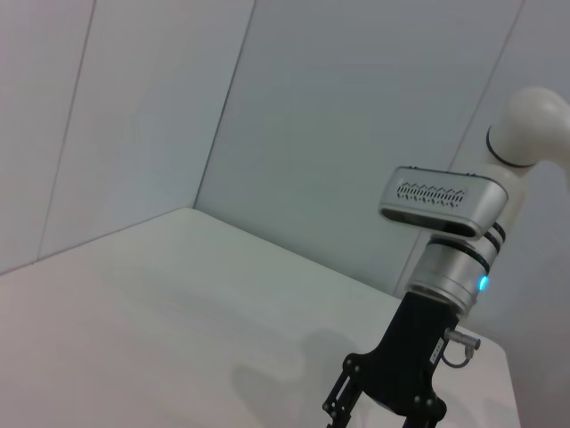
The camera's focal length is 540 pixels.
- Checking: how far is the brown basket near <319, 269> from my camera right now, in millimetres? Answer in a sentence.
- This photo doesn't show any brown basket.
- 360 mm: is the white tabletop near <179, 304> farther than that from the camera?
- yes
